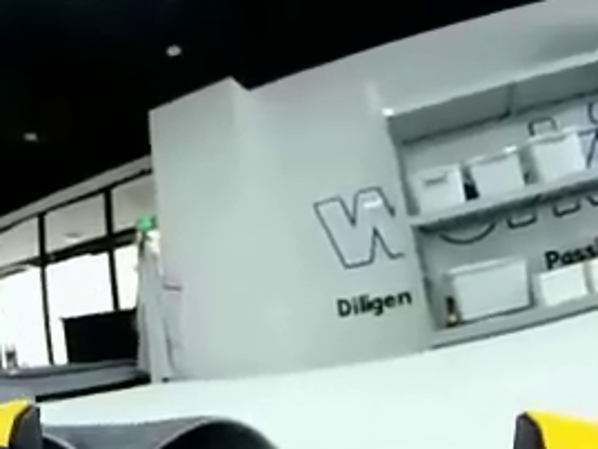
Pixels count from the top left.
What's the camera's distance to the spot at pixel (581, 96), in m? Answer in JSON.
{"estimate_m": 2.46}
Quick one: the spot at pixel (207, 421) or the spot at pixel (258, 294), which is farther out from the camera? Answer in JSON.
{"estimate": "spot at pixel (258, 294)"}
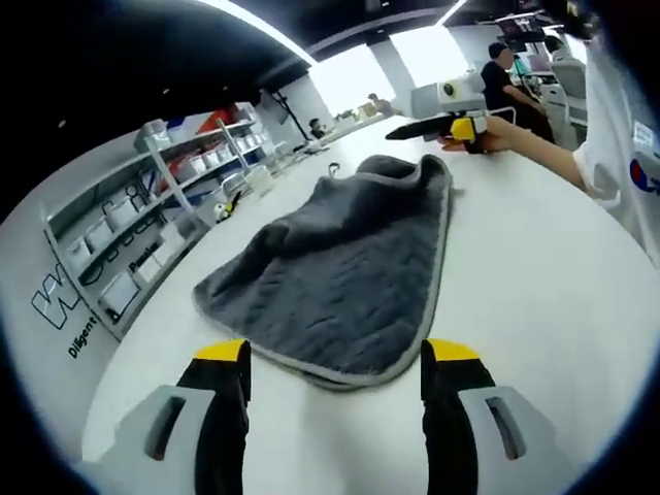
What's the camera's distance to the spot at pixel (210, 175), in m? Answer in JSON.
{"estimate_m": 3.17}
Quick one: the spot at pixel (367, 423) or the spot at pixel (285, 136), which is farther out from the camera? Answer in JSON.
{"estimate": "spot at pixel (285, 136)"}
